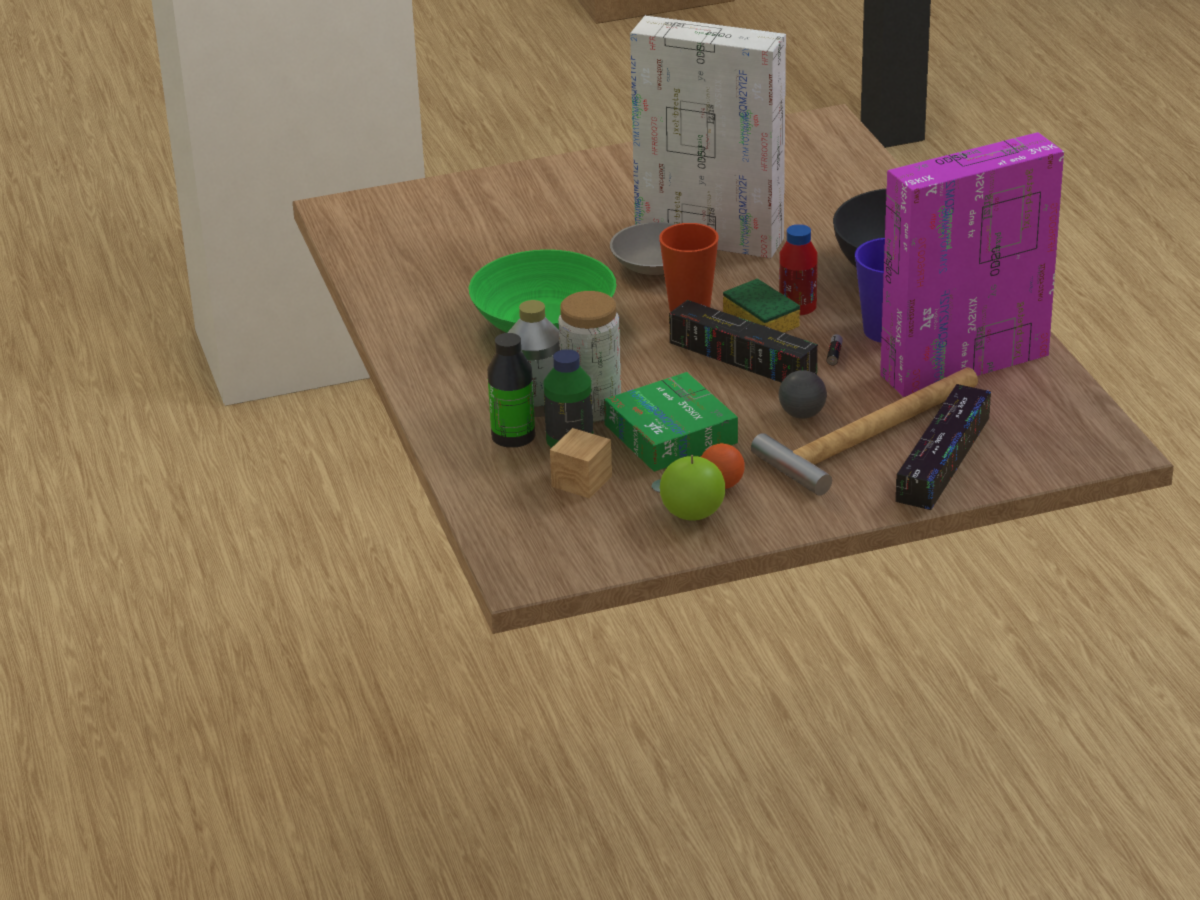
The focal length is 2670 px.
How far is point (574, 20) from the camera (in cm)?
613.8
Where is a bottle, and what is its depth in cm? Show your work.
Pixel: (799, 268)
Opposite edges: (798, 224), (798, 304)
Apparent span = 304 − 224 = 80 px
Physical span ≈ 10.1 cm
Depth = focal length × physical span / apparent span = 2670 × 10.1 / 80 = 337.1 cm
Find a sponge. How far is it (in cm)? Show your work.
Pixel: (762, 306)
Opposite edges: (726, 290), (799, 315)
Apparent span = √((799 − 726)² + (315 − 290)²) = 77 px
Physical span ≈ 9.9 cm
Depth = focal length × physical span / apparent span = 2670 × 9.9 / 77 = 343.3 cm
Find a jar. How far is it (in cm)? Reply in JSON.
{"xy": [593, 342], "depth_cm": 308.2}
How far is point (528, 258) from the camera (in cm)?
338.9
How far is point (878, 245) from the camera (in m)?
3.280
